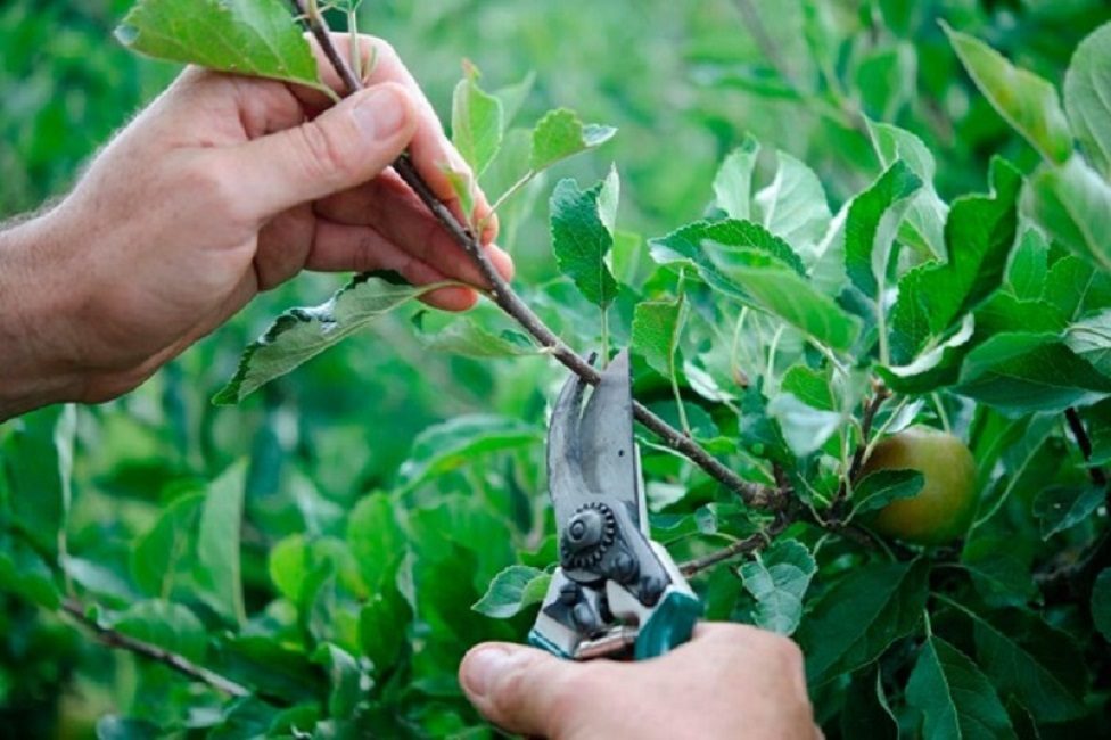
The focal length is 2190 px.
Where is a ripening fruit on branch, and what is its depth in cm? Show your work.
Pixel: (937, 487)
Edge pixels: (920, 427), (932, 544)
Size in pixels = sqrt((932 - 920)**2 + (544 - 427)**2) = 118 px
Actual size ~ 4.7 cm
Depth = focal length * actual size / size in pixels = 2190 * 4.7 / 118 = 87.2 cm
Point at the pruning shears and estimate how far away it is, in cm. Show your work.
Pixel: (606, 535)
Edge pixels: (581, 378), (619, 654)
Size in pixels = sqrt((619 - 581)**2 + (654 - 378)**2) = 279 px
Actual size ~ 10.2 cm
Depth = focal length * actual size / size in pixels = 2190 * 10.2 / 279 = 80.1 cm
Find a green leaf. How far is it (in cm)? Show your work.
Pixel: (315, 331)
Edge pixels: (213, 400), (443, 284)
Size in pixels = sqrt((443 - 213)**2 + (400 - 284)**2) = 258 px
Actual size ~ 9.8 cm
Depth = focal length * actual size / size in pixels = 2190 * 9.8 / 258 = 83.2 cm
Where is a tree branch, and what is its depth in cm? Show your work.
Pixel: (520, 307)
Edge pixels: (291, 0), (752, 506)
Size in pixels = sqrt((752 - 291)**2 + (506 - 0)**2) = 685 px
Actual size ~ 25.8 cm
Depth = focal length * actual size / size in pixels = 2190 * 25.8 / 685 = 82.5 cm
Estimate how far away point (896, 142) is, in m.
0.84
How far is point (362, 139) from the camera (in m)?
0.81
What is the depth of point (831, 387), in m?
0.82
